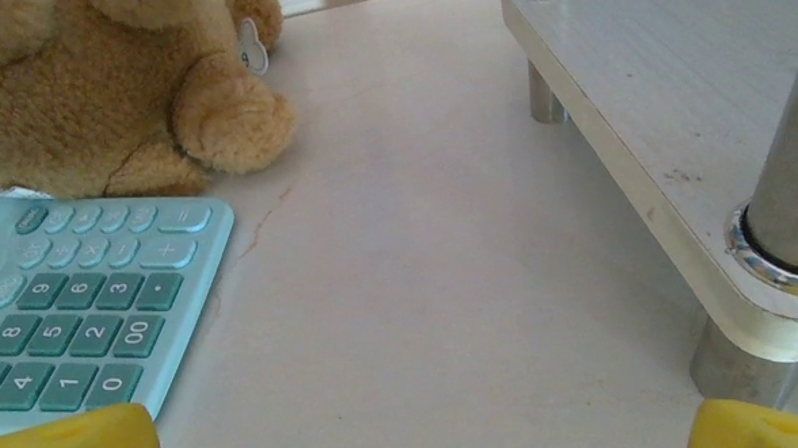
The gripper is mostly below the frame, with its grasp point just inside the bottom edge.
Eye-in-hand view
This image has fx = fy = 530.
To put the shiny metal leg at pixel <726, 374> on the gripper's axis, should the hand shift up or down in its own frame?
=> Move down.
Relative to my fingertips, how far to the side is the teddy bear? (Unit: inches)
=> That's 5.2 inches to the left.
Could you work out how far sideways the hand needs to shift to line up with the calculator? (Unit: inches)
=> 5.3 inches to the left or so.
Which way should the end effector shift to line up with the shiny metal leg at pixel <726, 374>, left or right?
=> Right!
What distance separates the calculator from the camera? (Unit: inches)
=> 8.7 inches, roughly.
